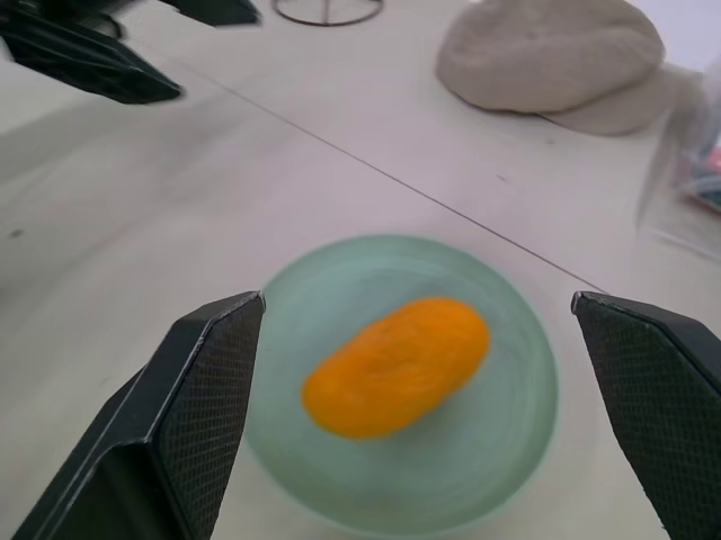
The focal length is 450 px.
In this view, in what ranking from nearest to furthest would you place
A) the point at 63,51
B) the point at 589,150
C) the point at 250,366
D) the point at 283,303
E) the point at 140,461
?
the point at 140,461 < the point at 250,366 < the point at 63,51 < the point at 283,303 < the point at 589,150

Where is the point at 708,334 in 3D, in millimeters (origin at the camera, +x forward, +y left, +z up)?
(70, -56, -10)

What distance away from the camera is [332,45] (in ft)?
1.784

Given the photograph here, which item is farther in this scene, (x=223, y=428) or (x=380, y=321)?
(x=380, y=321)

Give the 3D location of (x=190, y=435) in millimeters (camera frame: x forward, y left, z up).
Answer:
(65, 24, -25)

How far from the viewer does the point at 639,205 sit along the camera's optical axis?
0.381m

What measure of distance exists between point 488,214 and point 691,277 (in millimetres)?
159

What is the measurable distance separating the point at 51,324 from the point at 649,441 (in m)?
0.332

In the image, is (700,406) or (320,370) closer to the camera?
(700,406)

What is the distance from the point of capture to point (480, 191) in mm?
386

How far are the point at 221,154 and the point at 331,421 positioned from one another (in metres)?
0.291

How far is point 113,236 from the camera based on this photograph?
0.342 m

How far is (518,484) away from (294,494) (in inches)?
4.35

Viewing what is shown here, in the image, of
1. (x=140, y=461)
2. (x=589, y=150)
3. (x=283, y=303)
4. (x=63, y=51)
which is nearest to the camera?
(x=140, y=461)

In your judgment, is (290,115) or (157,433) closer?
(157,433)

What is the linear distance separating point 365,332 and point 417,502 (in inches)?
3.49

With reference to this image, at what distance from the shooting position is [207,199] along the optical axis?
0.371 metres

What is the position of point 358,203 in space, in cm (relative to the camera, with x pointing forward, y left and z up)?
(37.6, -0.3, 5.6)

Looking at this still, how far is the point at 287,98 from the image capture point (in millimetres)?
467

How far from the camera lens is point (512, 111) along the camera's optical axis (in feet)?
1.522

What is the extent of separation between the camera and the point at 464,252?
31.5 centimetres

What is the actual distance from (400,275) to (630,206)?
0.725ft

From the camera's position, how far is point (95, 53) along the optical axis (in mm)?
205
